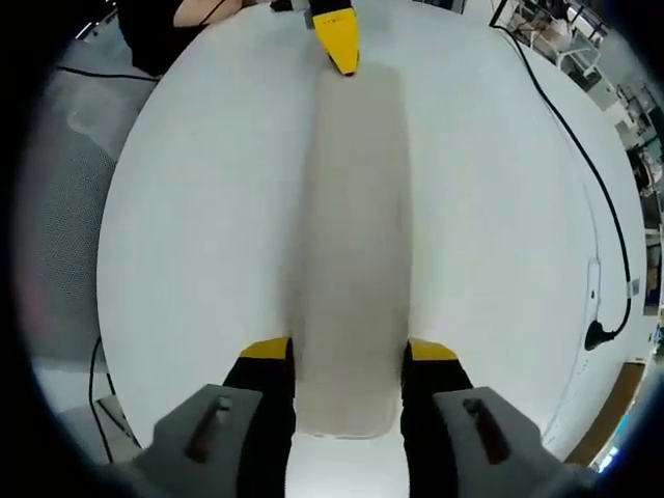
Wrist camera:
**If I'm looking through this camera, how far away is the surface at [491, 99]? I need it in cm. Leave out the unit.**
15.0

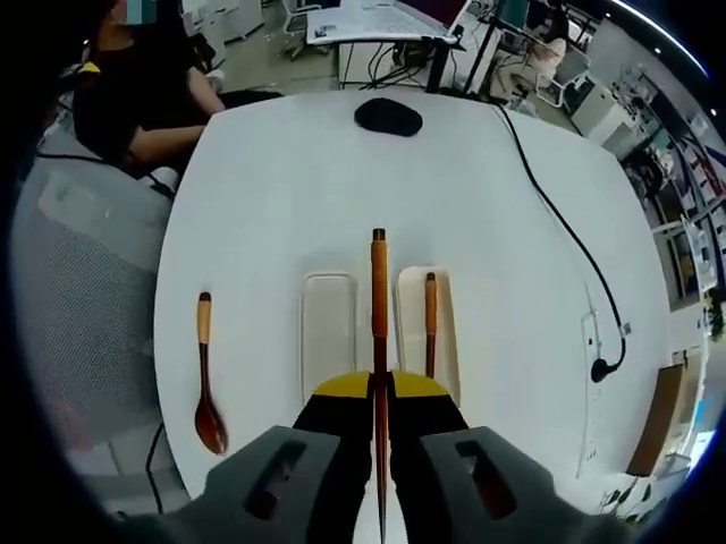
**If I'm looking through this camera, how far away is the white table at [272, 204]? I need it in cm. Leave out the unit.**
26.1

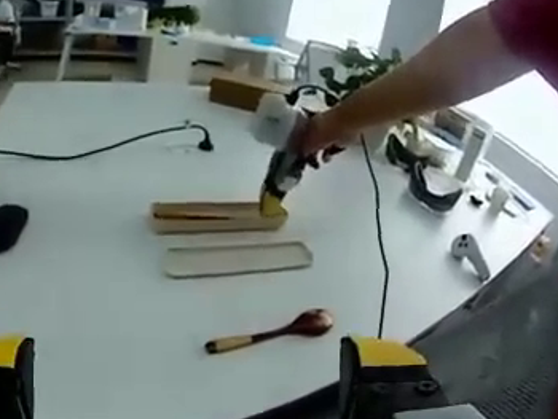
**If I'm looking through this camera, how far away is the brown box at [244, 94]? I need it in cm. Leave out the unit.**
113.2

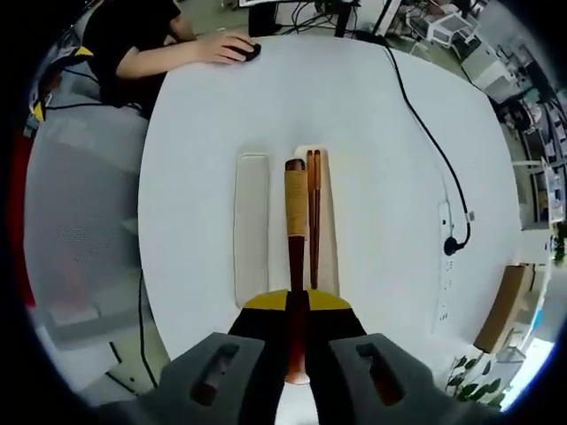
**If I'm looking through this camera, how far away is the round white table at [354, 133]? I need it in cm. Leave out the unit.**
29.3

